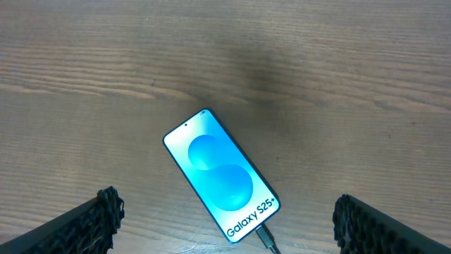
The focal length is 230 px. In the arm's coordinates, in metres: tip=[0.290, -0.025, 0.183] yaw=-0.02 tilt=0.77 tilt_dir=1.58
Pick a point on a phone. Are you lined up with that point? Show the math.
Phone: pixel (234, 190)
Where the gripper would land if lowered straight down: (231, 204)
Offset right in the image ≈ 0.004 m
Offset up in the image ≈ 0.015 m
Image right, in the arm's axes = (cos(yaw), sin(yaw)) = (cos(-0.02), sin(-0.02)) = (1.000, -0.020)
Image up, in the arm's axes = (-sin(yaw), cos(yaw)) = (0.020, 1.000)
Move = offset right × image right + offset up × image up = 0.004 × (1.000, -0.020) + 0.015 × (0.020, 1.000) = (0.004, 0.015) m
Target = tip + move = (0.290, -0.025) + (0.004, 0.015) = (0.294, -0.010) m
Distance to move = √(0.004² + 0.015²) = 0.016 m
Lined up (within 0.02 m)? 0.016 < 0.02, so yes
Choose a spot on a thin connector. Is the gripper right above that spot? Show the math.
Thin connector: pixel (263, 233)
Where the gripper would land if lowered straight down: (231, 204)
Offset right in the image ≈ 0.038 m
Offset up in the image ≈ -0.031 m
Image right, in the arm's axes = (cos(yaw), sin(yaw)) = (cos(-0.02), sin(-0.02)) = (1.000, -0.020)
Image up, in the arm's axes = (-sin(yaw), cos(yaw)) = (0.020, 1.000)
Move = offset right × image right + offset up × image up = 0.038 × (1.000, -0.020) + (-0.031) × (0.020, 1.000) = (0.037, -0.032) m
Target = tip + move = (0.290, -0.025) + (0.037, -0.032) = (0.327, -0.057) m
Distance to move = √(0.037² + (-0.032)²) = 0.049 m
Lined up (within 0.02 m)? 0.049 ≥ 0.02, so no
